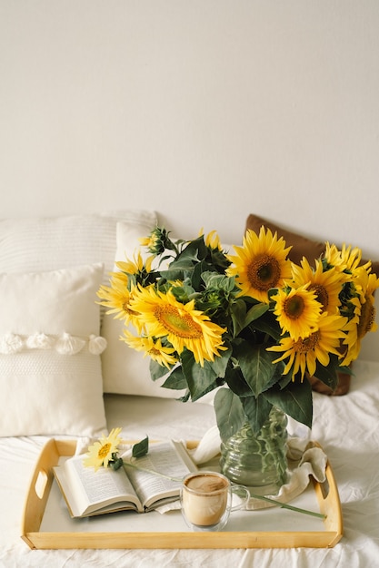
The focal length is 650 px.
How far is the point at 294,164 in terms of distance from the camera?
2002 mm

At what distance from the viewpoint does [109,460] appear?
1.23 m

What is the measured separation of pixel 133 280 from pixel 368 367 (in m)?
1.13

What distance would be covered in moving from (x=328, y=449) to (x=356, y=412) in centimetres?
26

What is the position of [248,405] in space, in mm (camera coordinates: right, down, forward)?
(102, 209, 1117)

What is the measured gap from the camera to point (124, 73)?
1996mm

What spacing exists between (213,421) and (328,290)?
74 centimetres

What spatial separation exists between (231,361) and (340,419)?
652 mm

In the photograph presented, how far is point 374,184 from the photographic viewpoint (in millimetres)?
1986

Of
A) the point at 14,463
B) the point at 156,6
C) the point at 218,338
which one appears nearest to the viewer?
the point at 218,338

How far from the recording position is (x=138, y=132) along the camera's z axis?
80.0 inches

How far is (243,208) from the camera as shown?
206cm

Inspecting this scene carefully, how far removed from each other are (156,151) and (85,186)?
260 millimetres

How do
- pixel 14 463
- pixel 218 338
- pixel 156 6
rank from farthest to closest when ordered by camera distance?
pixel 156 6
pixel 14 463
pixel 218 338

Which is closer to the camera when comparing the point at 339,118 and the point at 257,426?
the point at 257,426

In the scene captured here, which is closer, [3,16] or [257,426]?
[257,426]

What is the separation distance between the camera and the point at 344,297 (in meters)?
1.06

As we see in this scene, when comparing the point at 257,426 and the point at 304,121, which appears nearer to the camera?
the point at 257,426

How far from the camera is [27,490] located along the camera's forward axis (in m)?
1.17

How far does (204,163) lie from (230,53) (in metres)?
0.34

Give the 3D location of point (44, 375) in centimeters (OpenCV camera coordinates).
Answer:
(-36, 23, 160)

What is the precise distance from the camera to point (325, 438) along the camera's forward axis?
1528 millimetres

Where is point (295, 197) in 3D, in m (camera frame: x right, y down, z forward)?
(0.33, -0.27, 2.03)
